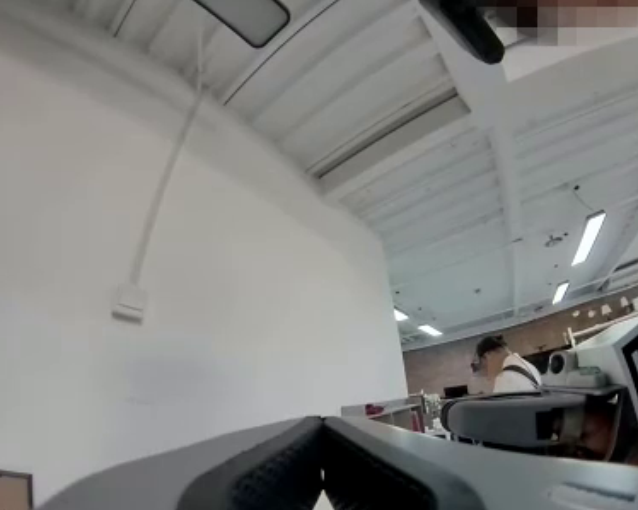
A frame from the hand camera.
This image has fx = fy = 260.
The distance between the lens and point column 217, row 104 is 55 in.
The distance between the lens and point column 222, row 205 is 44 in.
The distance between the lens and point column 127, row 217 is 30 in.
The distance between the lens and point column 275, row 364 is 38 in.
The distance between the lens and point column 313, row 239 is 63 in.
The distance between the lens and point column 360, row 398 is 52 in.
